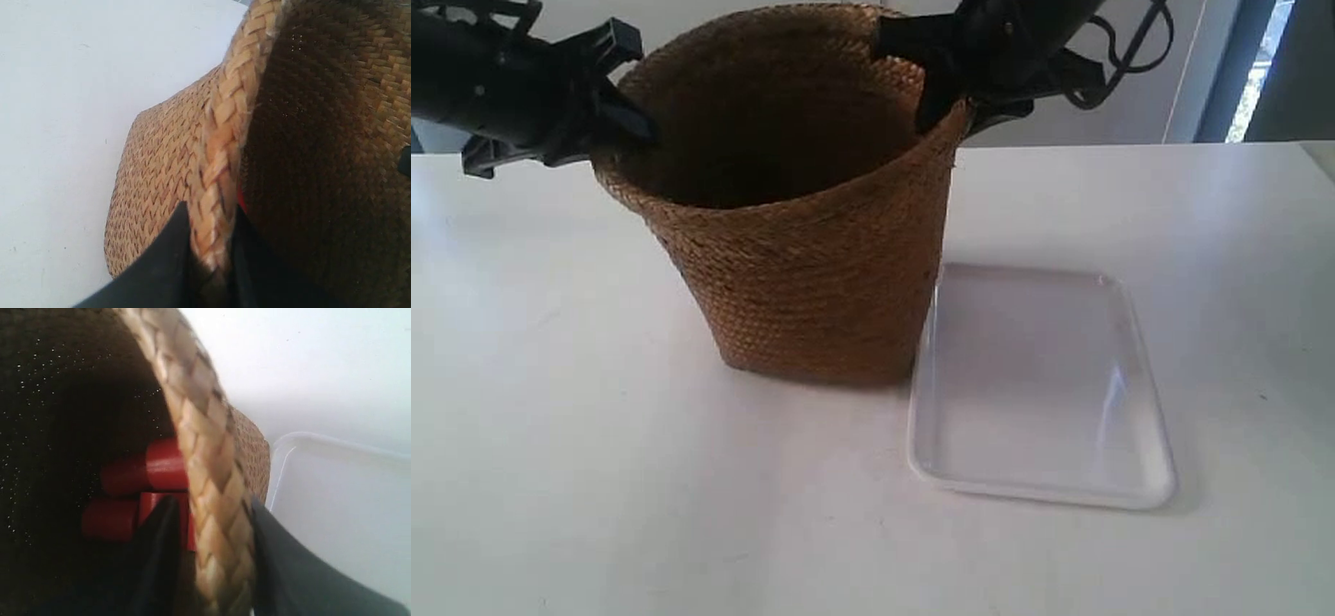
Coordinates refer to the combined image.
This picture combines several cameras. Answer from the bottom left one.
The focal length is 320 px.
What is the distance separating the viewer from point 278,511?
30.8 centimetres

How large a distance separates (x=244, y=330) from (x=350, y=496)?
0.204 meters

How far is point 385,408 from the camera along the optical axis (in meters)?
0.297

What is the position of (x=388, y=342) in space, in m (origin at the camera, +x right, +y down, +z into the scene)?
(0.176, -0.102, 0.306)

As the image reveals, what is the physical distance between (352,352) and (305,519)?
169 mm

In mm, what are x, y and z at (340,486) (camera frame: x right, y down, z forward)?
(126, 35, 296)

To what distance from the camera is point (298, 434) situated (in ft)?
1.032

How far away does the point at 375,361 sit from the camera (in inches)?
12.07

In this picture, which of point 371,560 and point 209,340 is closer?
point 371,560

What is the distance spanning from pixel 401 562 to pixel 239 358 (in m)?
0.247

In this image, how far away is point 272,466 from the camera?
12.40 inches

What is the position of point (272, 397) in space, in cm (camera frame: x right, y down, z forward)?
(7.0, -5.3, 32.9)

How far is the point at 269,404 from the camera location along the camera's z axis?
1.078 ft

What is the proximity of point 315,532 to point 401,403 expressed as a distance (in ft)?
0.470

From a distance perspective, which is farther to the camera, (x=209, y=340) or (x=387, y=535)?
(x=209, y=340)

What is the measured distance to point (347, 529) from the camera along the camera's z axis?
28.9cm

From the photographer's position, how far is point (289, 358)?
0.330 metres

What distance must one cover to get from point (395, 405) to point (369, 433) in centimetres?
3.4

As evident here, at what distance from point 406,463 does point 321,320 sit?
162 mm

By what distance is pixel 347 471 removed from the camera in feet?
0.975
